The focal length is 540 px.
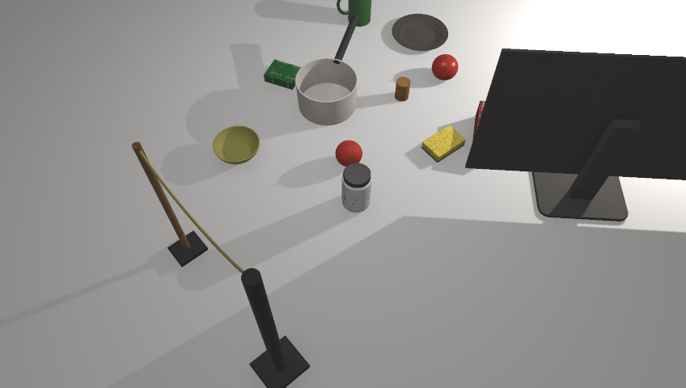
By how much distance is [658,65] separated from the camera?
40.35 inches

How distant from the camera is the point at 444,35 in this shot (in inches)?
66.77

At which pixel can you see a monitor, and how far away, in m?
(583, 126), 1.178 m

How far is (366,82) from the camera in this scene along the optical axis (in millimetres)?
1601

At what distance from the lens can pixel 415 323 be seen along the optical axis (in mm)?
1189

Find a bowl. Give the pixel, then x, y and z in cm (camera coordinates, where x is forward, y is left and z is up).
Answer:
(236, 145), at (146.3, 28.7, 13.2)

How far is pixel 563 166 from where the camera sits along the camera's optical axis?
1300 mm

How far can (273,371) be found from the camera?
43.94 inches

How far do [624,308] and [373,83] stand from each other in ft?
2.901

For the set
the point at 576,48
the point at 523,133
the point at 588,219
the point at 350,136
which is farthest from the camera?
the point at 576,48

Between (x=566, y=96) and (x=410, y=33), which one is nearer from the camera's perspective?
(x=566, y=96)

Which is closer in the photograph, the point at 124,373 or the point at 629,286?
the point at 124,373

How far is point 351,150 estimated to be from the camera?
1.379 m

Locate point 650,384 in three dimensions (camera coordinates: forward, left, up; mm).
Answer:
(1117, -633, -393)

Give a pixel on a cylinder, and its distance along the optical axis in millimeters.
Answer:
(402, 89), 1518 millimeters

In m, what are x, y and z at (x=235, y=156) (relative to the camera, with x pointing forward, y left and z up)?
(1.442, 0.288, 0.100)

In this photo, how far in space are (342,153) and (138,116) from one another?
603 millimetres

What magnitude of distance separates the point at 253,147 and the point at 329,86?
12.10 inches

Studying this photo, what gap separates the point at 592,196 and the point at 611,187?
0.250ft

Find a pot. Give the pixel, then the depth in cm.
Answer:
[328, 86], 158.8 cm

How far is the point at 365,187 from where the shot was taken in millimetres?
1264
